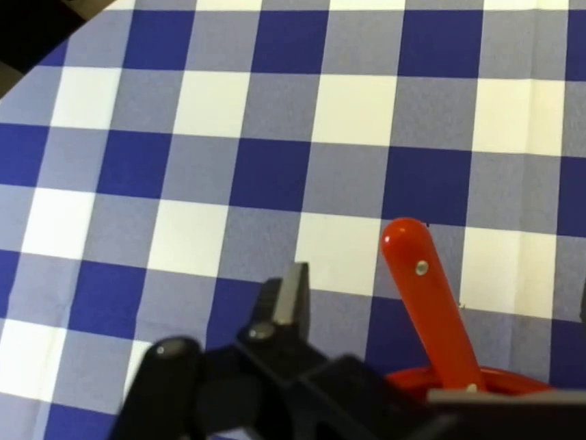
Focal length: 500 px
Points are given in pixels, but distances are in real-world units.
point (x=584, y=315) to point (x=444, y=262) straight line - 10.0 cm
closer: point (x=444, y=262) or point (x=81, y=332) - point (x=444, y=262)
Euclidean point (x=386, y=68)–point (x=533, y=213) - 11.2 cm
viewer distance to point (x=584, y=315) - 15.1 cm
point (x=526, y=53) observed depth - 25.5 cm
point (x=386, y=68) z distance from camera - 27.7 cm
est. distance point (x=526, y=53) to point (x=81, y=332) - 29.3 cm
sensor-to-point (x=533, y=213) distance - 24.0 cm
